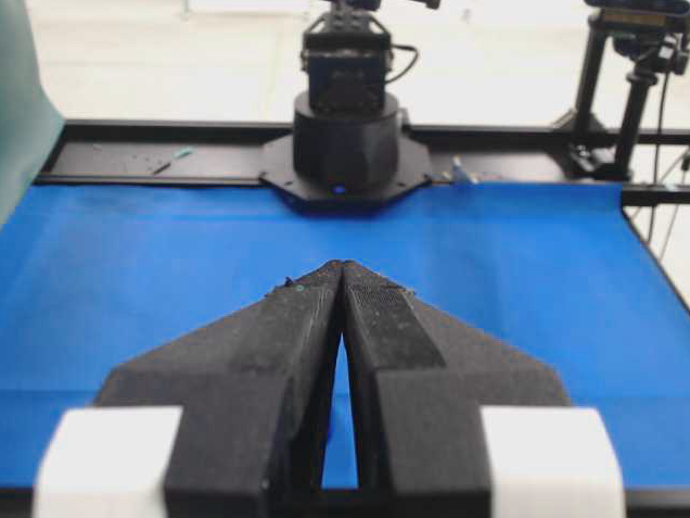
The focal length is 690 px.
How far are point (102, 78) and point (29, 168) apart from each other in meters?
2.178

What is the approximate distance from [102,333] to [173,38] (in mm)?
2908

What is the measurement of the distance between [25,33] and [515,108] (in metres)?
2.005

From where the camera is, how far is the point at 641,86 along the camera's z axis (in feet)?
2.558

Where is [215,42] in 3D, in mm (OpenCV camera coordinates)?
(-595, -992, 3159)

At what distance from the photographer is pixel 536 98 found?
2.614 meters

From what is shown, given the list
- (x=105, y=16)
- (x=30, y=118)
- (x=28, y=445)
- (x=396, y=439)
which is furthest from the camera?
(x=105, y=16)

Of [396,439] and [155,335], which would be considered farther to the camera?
[155,335]

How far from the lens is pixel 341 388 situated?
518mm

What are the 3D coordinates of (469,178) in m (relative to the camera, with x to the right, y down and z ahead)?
(0.136, -0.088, 0.762)

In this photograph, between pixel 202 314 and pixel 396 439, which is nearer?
pixel 396 439

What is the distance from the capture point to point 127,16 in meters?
3.474

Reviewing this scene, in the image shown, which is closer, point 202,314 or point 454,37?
point 202,314

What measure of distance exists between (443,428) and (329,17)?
0.686m

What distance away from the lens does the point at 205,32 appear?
10.777ft

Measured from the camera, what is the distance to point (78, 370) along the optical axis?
529mm

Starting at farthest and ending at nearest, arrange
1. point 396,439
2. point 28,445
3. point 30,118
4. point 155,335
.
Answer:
1. point 30,118
2. point 155,335
3. point 28,445
4. point 396,439

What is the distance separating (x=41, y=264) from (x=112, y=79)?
231.9 cm

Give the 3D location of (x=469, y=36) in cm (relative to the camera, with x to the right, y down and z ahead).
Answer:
(58.1, -104.1, 323.9)

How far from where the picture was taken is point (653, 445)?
482 millimetres

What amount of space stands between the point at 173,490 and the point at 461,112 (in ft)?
8.256

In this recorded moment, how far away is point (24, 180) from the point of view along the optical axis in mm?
754

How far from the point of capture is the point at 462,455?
0.075 m
